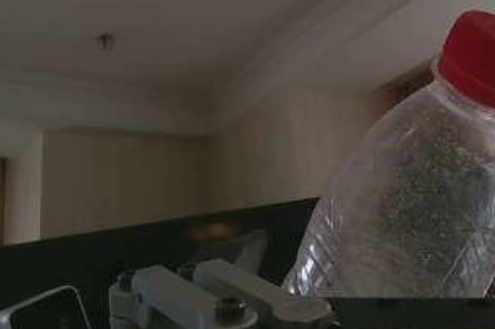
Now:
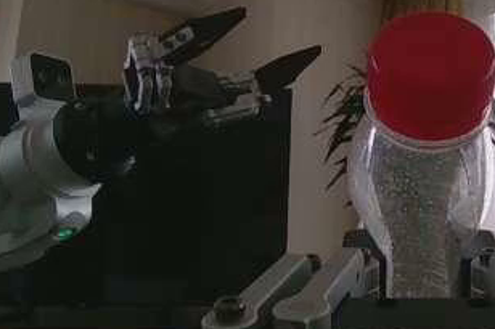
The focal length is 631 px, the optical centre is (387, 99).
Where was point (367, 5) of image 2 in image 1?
[377, 99]
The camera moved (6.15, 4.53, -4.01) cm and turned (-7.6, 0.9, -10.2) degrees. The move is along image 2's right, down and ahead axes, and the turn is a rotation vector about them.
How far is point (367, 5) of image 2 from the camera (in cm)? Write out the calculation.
Same point in image 1: (377, 99)
Lens distortion: small
With the camera's turn undone = (377, 99) rotated by (7.6, -0.9, 10.2) degrees = (375, 13)
Shift in x = 375 - 367 = 8 px, too small to triangulate
Depth by eye ~ 347.0 cm
